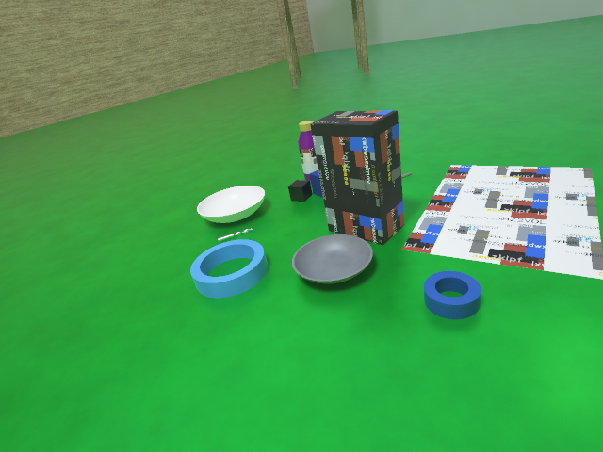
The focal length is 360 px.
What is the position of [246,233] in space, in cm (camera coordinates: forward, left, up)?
(60.5, 9.1, -1.2)

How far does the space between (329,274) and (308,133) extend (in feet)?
1.150

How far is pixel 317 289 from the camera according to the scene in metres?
0.442

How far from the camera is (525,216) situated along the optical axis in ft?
1.626

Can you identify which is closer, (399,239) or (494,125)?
(399,239)

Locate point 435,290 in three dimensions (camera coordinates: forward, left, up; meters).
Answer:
(0.375, -0.138, -0.066)

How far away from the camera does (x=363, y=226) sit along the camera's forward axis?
50.5cm

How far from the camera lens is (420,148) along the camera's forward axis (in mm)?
800

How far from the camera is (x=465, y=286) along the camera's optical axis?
37.9 centimetres

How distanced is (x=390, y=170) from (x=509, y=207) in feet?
0.638

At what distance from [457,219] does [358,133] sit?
20.2cm

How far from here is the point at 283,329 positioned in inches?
15.53

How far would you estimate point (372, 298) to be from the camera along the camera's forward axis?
40.9cm

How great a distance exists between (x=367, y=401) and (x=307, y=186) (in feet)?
1.413

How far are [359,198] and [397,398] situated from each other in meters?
0.258

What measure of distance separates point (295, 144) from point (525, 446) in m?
0.864

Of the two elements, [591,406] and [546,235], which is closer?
[591,406]

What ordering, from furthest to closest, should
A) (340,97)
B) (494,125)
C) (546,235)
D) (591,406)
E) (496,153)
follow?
(340,97)
(494,125)
(496,153)
(546,235)
(591,406)

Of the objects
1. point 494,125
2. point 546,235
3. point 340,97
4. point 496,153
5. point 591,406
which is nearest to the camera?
point 591,406

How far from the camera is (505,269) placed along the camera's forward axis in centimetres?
41.1

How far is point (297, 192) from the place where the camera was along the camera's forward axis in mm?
666

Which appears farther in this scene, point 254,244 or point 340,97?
point 340,97

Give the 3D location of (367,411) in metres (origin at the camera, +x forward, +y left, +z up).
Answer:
(0.295, -0.054, -0.150)
